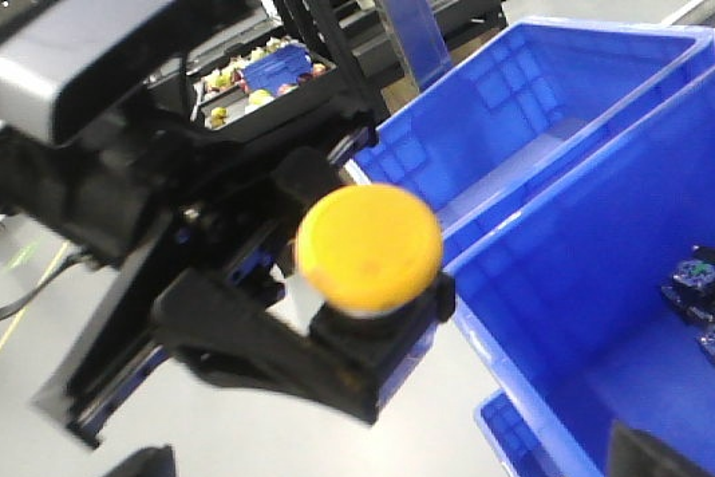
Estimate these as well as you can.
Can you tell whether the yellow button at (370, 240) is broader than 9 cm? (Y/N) N.
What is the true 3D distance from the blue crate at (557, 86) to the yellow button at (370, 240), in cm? Close to 85 cm.
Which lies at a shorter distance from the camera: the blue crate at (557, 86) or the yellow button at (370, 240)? the yellow button
